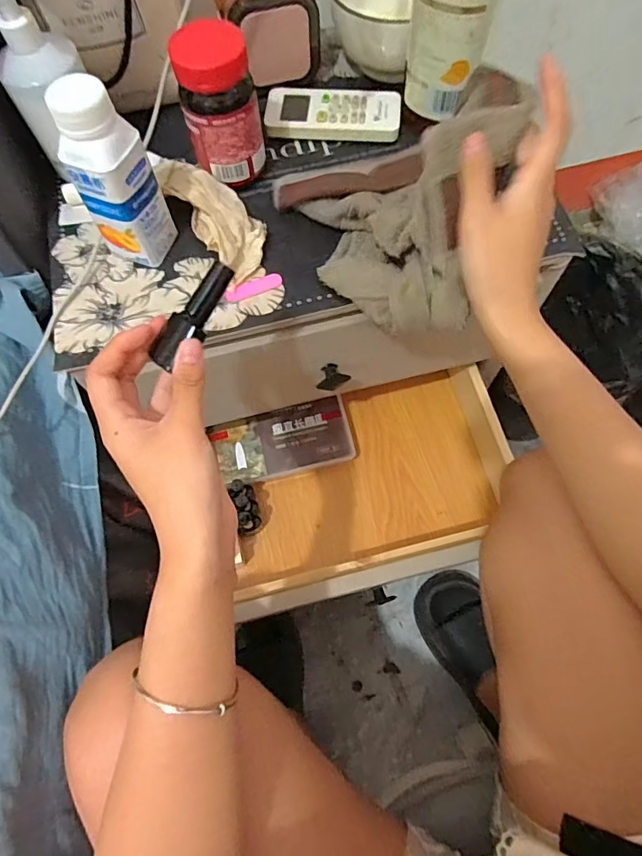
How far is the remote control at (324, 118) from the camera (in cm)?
48.4
